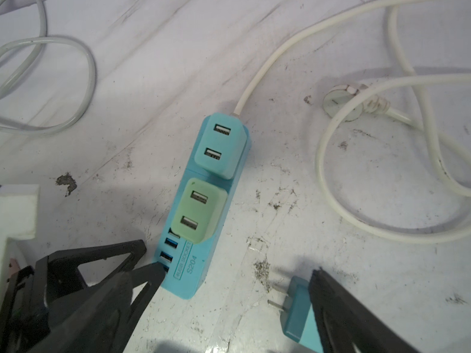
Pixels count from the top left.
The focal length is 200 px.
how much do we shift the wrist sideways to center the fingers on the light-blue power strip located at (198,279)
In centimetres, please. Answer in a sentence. To be in line with the light-blue power strip located at (198,279), the fingertips should slide 1.6 centimetres to the left.
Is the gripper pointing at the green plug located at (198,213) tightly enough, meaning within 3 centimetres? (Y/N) Y
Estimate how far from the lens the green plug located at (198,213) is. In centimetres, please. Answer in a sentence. The camera is separated from the green plug located at (198,213) by 14.4 centimetres.
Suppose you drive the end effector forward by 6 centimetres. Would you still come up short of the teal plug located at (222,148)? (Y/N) Y
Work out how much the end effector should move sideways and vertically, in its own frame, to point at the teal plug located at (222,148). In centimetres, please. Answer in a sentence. To line the gripper up with the teal plug located at (222,148) in its own frame, it should move 0.5 centimetres to the right and 3.2 centimetres up.
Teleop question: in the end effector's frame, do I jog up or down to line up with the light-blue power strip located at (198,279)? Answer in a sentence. In the end effector's frame, pointing straight at the light-blue power strip located at (198,279) requires the gripper to move down.
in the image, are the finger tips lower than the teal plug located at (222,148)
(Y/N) Y.
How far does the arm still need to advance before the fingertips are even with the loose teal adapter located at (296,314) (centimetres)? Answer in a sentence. Along the gripper's pointing direction, the loose teal adapter located at (296,314) lies ahead of the fingertips by 3.5 centimetres.
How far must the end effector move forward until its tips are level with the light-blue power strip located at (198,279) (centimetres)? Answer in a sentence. Measured along the approach axis, the fingertips are short of the light-blue power strip located at (198,279) by 5.8 centimetres.
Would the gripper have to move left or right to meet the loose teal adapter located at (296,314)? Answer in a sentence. With respect to the fingers, the loose teal adapter located at (296,314) is located on the right.
